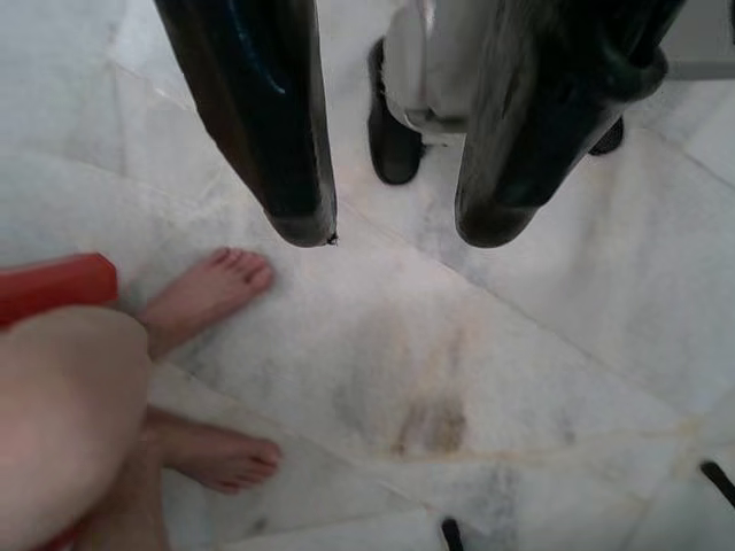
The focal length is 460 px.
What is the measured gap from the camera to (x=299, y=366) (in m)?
0.652

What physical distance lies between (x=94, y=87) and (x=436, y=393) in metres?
0.636

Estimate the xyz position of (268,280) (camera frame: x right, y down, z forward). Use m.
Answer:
(-0.133, 0.000, 0.621)

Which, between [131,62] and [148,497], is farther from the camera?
[131,62]

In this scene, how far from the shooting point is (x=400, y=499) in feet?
2.216

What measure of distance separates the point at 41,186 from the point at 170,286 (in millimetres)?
230

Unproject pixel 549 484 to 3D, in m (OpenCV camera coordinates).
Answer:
(0.280, 0.313, 0.693)

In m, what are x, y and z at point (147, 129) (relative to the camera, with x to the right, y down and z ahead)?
(-0.298, -0.206, 0.619)

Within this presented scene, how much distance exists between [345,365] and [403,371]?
0.280 feet

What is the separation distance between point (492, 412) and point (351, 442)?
0.212 m

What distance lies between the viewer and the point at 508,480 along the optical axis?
68.6 cm

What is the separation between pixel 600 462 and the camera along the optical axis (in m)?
0.697

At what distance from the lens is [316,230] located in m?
0.091

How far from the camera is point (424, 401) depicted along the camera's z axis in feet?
2.192

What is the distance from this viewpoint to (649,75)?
62 millimetres

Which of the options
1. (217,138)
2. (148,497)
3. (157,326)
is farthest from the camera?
(157,326)

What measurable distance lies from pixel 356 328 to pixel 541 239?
11.72 inches

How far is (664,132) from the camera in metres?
0.659

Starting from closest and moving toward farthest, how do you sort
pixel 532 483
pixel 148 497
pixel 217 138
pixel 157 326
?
pixel 217 138
pixel 148 497
pixel 157 326
pixel 532 483

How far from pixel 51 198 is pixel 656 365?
91.0cm

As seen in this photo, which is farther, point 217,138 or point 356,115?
point 356,115

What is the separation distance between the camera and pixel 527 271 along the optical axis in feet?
2.180
